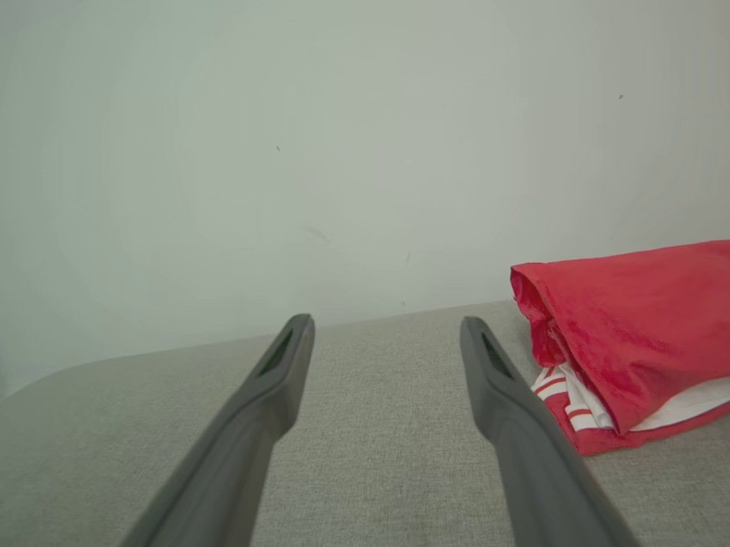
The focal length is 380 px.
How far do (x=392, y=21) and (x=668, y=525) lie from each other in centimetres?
64.6

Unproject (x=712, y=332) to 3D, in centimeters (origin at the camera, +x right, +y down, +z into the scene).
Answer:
(20.2, 3.4, 20.1)

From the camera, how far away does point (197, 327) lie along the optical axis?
2.809 feet

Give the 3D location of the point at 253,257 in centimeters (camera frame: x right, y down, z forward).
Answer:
(-21.8, -3.0, 76.0)

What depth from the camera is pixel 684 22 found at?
0.484m

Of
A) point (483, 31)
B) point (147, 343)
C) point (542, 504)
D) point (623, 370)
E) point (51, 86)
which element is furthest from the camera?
point (147, 343)

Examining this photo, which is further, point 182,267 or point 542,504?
point 182,267

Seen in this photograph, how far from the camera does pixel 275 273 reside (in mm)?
763

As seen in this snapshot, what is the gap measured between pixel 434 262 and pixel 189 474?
65.2cm

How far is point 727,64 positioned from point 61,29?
3.514 feet

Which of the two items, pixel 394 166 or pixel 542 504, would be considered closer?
pixel 542 504

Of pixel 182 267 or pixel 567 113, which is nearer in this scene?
pixel 567 113

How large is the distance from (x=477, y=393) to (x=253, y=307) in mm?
766

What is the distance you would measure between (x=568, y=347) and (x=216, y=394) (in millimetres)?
328

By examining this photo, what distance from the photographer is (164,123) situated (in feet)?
2.258

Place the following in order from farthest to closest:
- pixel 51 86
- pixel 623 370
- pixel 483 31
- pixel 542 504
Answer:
1. pixel 51 86
2. pixel 483 31
3. pixel 623 370
4. pixel 542 504

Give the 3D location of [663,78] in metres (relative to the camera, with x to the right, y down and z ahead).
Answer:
(0.443, -0.291, 0.516)

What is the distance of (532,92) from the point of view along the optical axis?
558 mm

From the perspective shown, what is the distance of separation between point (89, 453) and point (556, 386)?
41.4 cm

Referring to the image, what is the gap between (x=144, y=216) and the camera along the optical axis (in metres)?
0.771

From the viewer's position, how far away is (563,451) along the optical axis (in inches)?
2.53

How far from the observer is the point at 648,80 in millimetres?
520

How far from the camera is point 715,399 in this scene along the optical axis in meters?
0.209
